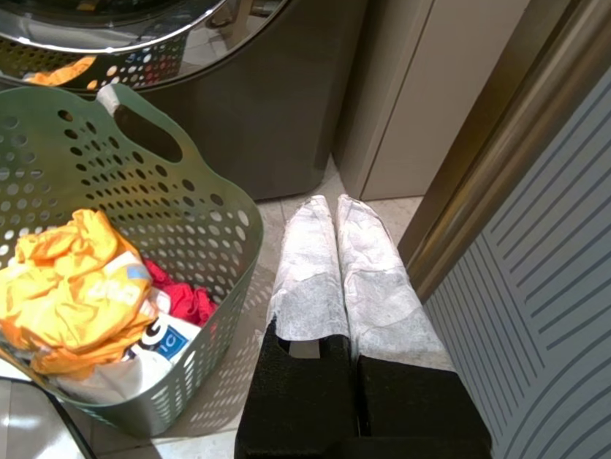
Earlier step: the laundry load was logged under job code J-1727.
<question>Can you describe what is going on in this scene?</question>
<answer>A gripper with two long, pale, cloth-like fingers points down at a tiled floor. To its left is a green perforated basket holding yellow, red and white clothes, in front of a dark front-loading machine with a round door. A patterned panel with a metallic edge stands on the right.</answer>
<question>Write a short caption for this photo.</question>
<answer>Gripper beside a laundry basket</answer>
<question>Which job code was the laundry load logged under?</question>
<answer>J-1727</answer>
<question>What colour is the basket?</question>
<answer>Green</answer>
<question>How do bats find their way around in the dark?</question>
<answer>Many bats use echolocation, making calls and listening for the echoes.</answer>
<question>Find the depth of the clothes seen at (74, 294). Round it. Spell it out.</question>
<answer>Sixty-two centimetres.</answer>
